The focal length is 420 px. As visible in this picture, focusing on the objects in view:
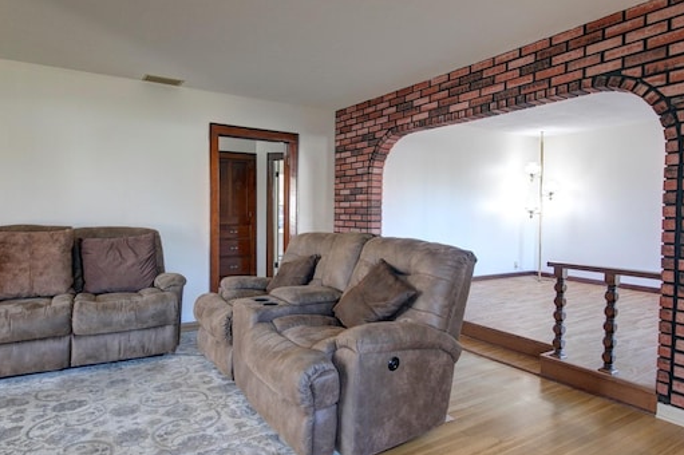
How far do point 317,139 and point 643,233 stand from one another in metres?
4.79

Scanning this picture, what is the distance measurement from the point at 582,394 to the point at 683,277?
3.22 ft

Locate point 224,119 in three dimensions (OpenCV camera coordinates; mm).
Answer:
(-1308, -1193, 4529)

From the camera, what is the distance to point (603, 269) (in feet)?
9.94

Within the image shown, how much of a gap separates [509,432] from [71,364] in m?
2.94

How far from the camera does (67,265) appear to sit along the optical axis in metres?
3.29

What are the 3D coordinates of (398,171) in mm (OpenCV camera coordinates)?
(781, -788, 5918)

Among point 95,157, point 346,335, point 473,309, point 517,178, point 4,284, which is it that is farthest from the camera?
point 517,178

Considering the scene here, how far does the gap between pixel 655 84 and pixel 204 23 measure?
112 inches

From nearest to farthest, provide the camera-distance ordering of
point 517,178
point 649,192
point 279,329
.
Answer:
1. point 279,329
2. point 649,192
3. point 517,178

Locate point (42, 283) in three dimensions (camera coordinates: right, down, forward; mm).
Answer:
(-2337, 431, 3147)

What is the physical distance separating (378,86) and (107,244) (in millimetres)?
2982

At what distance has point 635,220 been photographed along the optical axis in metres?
6.21

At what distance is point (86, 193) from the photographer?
3.82m

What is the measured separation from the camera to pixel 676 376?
2.48m

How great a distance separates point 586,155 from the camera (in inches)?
265

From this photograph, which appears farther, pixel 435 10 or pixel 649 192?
pixel 649 192

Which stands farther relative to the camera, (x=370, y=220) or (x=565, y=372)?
(x=370, y=220)

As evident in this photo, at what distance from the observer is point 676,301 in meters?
2.48

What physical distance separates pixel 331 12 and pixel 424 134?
12.1ft

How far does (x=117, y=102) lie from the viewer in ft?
12.9

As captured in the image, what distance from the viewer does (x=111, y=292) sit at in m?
3.40

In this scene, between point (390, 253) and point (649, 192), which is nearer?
point (390, 253)
